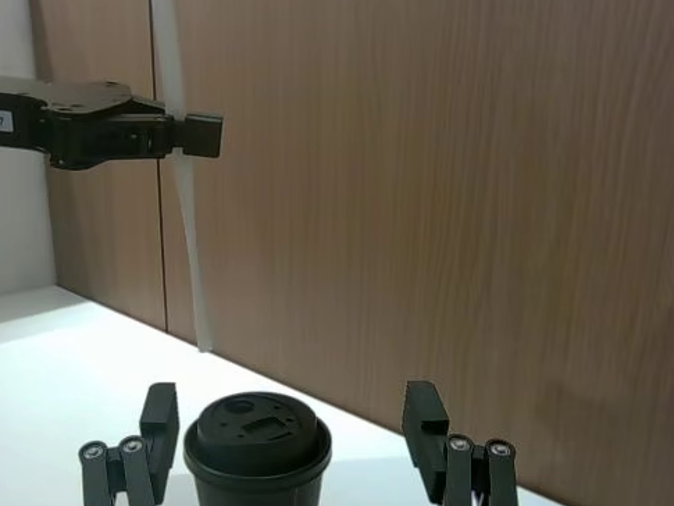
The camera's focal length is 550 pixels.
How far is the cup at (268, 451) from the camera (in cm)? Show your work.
Real size ≈ 8.3 cm
Edges: (186, 462), (330, 444)
Size in pixels = √((330 - 186)² + (462 - 444)²) = 145 px
Depth = focal length · real size / size in pixels = 550 · 8.3 / 145 = 31.5 cm
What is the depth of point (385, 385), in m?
0.516
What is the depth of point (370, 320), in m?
0.511
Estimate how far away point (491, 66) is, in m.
0.384
